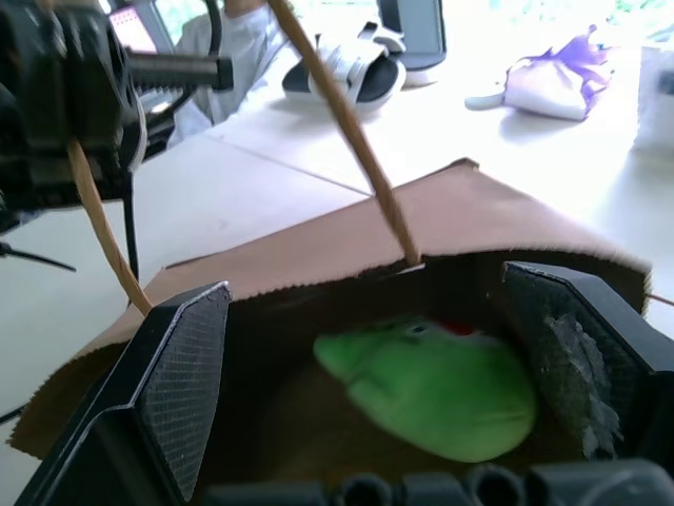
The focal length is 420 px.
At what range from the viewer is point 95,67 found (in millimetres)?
106

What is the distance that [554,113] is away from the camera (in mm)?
423

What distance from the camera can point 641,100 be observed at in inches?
12.83

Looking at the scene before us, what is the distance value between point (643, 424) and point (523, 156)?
380 millimetres

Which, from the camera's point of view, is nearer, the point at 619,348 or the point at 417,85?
the point at 619,348

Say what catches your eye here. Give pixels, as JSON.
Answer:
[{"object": "green plush toy", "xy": [443, 385]}]

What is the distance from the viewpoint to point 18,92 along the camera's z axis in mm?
105

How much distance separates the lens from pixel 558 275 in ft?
0.265

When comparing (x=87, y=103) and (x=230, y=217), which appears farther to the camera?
(x=230, y=217)

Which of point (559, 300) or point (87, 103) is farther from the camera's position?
point (87, 103)

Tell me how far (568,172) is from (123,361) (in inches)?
15.25

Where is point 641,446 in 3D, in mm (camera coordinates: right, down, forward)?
(46, 28, 61)

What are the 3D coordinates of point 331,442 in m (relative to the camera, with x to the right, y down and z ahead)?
(0.000, 0.090, 0.198)

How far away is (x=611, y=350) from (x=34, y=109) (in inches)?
5.40

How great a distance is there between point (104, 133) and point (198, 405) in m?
0.081

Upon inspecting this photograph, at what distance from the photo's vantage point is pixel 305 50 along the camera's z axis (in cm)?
11.0

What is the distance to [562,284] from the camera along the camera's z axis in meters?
0.078

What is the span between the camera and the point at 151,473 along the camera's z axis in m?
0.063
